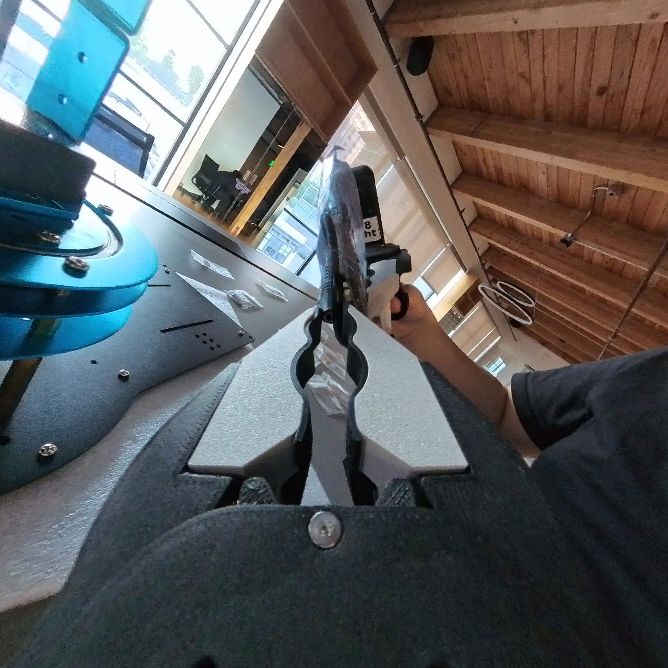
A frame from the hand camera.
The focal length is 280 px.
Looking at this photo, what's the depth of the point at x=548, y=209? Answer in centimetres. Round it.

368cm

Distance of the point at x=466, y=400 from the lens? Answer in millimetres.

81mm

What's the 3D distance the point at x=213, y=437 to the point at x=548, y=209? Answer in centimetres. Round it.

488cm

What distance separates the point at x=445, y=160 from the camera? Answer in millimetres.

4263mm

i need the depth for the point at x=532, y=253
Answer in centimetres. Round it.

473cm

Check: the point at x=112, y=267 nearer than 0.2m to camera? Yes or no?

Yes

